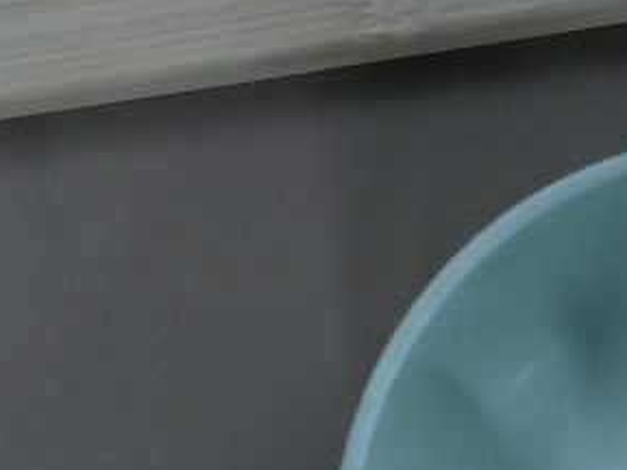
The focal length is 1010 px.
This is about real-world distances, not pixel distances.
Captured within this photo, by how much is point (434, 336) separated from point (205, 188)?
0.220 ft

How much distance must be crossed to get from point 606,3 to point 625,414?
0.277ft

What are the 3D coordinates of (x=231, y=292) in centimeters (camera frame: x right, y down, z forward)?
(-1.7, 1.2, 21.5)

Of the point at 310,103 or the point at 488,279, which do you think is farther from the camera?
the point at 310,103

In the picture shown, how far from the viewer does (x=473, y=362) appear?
200 mm

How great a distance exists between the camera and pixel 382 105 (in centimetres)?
21.7

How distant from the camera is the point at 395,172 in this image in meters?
0.22

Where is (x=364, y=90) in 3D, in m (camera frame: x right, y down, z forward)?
(0.011, -0.031, 0.217)

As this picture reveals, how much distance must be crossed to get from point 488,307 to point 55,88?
0.311 feet

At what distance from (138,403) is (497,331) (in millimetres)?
76

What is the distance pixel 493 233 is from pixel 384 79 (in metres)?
0.07

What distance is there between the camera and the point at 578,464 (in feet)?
0.70

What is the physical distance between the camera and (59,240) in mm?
215

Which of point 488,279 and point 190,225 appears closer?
point 488,279

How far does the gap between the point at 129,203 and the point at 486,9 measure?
0.09m

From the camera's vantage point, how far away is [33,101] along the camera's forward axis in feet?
0.66

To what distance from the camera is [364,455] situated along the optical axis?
163mm

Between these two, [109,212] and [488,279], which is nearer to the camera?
[488,279]

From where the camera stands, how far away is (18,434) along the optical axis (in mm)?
213

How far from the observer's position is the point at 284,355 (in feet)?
0.71

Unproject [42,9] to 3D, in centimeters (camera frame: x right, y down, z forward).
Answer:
(-5.5, -4.6, 20.1)
